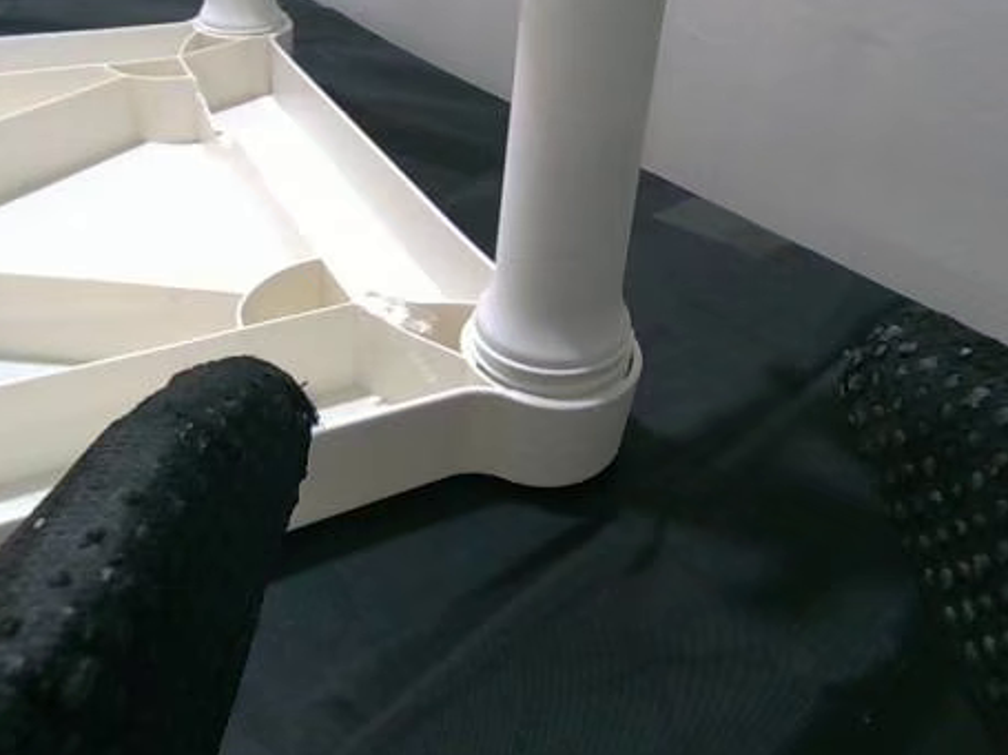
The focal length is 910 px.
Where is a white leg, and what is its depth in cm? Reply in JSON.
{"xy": [552, 337], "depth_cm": 33.1}
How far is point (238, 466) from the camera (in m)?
0.08
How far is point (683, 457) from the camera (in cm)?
36.6
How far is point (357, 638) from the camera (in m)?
0.28
